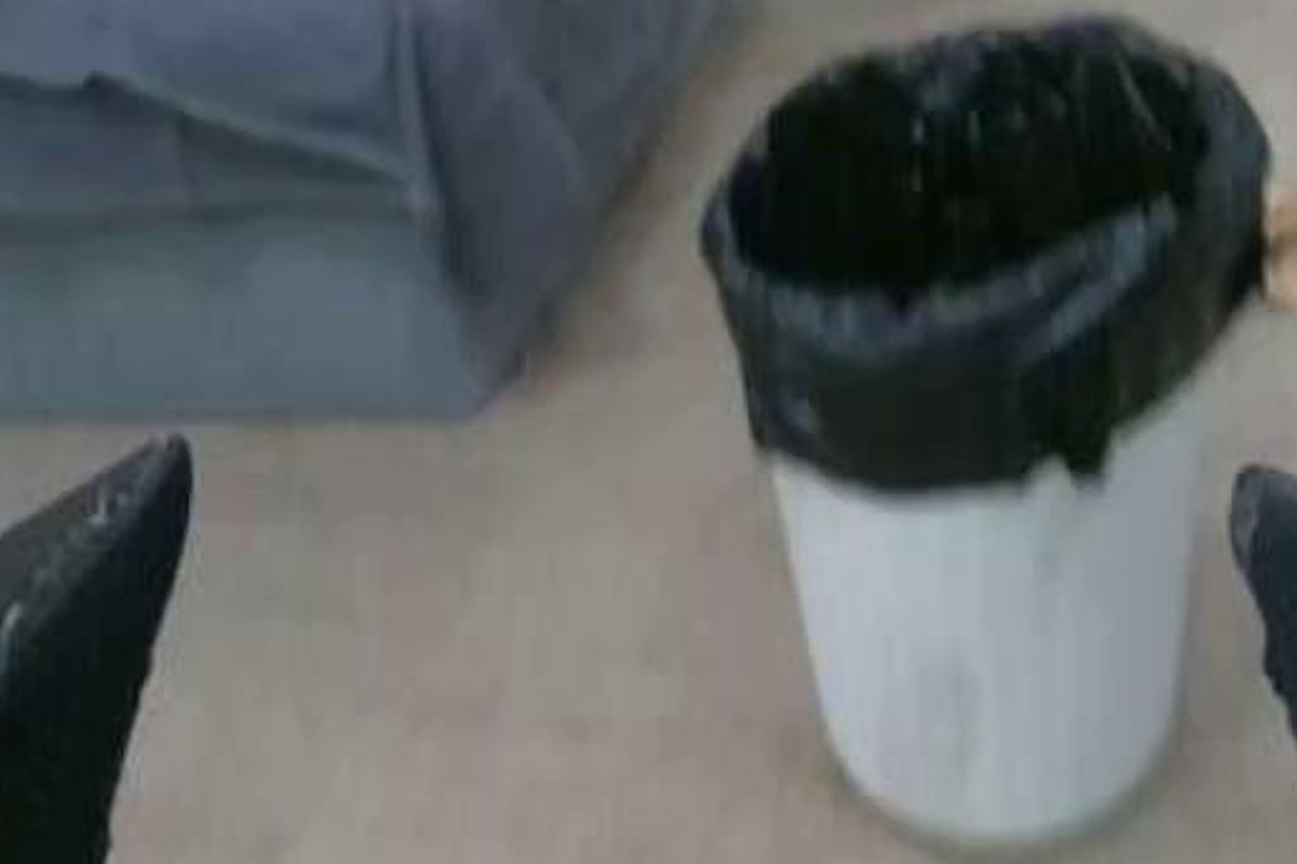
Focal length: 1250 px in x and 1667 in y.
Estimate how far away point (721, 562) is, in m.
0.87
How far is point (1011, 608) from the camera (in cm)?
56.3
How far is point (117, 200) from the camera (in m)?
1.06
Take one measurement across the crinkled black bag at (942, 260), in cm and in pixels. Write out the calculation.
Real span ≈ 22.5 cm
Opposite edges: (719, 282), (1261, 230)
Span in pixels = √((1261 − 719)² + (282 − 230)²) = 544 px
